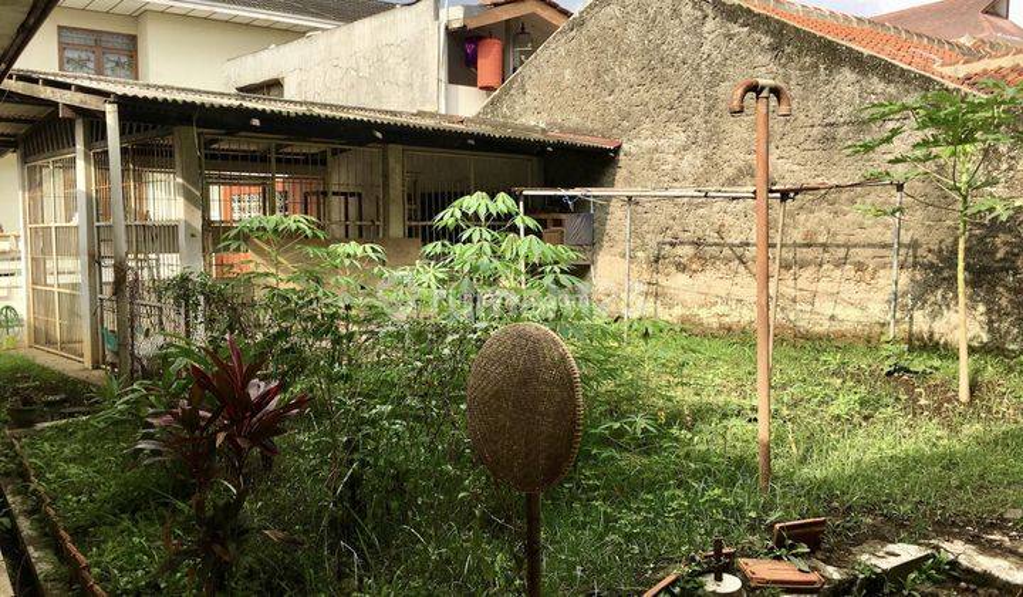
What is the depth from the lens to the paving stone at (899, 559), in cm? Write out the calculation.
Edge pixels: (854, 551), (933, 554)
Real size across the line of sight ≈ 36.9 cm
Size in pixels = √((933 - 854)² + (554 - 551)²) = 79 px
Focal length ≈ 760 px
Depth = focal length · real size / size in pixels = 760 · 36.9 / 79 = 355.0 cm
